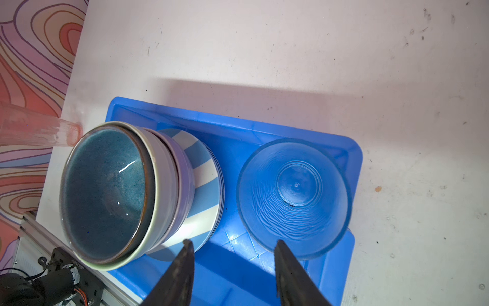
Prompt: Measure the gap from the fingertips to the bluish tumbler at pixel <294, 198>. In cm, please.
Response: 18.4 centimetres

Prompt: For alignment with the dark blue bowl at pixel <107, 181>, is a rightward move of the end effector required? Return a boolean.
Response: false

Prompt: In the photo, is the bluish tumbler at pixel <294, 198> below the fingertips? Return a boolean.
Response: false

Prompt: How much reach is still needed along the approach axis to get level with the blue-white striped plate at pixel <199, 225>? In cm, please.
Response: 12.6 centimetres

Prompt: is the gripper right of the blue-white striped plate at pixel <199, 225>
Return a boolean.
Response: true

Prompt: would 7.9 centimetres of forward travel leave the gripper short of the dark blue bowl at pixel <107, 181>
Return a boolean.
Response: true

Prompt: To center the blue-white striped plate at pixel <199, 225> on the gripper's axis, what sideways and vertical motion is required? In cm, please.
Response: left by 5.2 centimetres / down by 12.5 centimetres

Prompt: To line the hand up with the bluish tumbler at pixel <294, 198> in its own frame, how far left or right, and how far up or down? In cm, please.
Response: right by 9.1 centimetres / down by 8.4 centimetres

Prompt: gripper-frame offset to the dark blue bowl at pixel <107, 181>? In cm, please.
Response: left by 18.0 centimetres / down by 5.8 centimetres / forward by 14.3 centimetres

